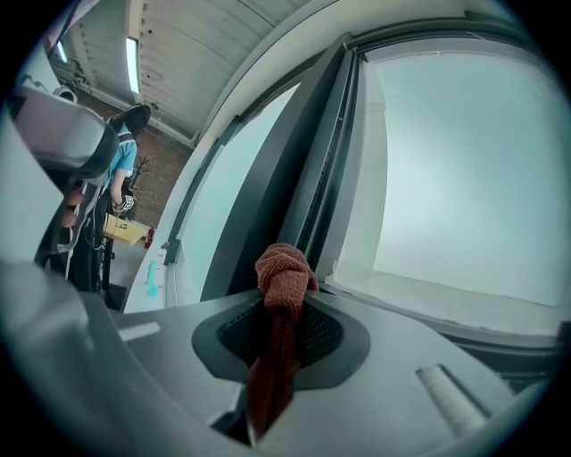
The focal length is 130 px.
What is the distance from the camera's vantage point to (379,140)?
18.5 cm

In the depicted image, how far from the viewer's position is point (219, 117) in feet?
5.372

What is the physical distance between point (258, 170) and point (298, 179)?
0.058 m

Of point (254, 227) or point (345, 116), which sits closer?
point (254, 227)

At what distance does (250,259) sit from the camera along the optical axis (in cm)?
13.7

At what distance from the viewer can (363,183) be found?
0.186 m

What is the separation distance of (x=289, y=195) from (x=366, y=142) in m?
0.189

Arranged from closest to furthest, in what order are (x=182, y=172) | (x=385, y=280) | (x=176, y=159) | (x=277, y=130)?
(x=385, y=280)
(x=277, y=130)
(x=182, y=172)
(x=176, y=159)

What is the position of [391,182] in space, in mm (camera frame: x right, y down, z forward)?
(150, -60, 158)

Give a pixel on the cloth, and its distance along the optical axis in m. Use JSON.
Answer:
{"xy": [286, 267], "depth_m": 0.092}

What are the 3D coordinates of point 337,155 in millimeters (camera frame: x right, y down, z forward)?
(67, -89, 156)

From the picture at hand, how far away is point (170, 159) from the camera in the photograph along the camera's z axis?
2388 millimetres

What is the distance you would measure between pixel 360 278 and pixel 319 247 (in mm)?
70

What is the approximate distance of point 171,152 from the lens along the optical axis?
93.08 inches

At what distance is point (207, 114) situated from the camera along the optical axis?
1839 millimetres

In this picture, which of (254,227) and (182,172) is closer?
(254,227)

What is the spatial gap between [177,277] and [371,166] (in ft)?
5.024

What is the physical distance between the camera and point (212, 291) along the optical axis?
14.7 centimetres
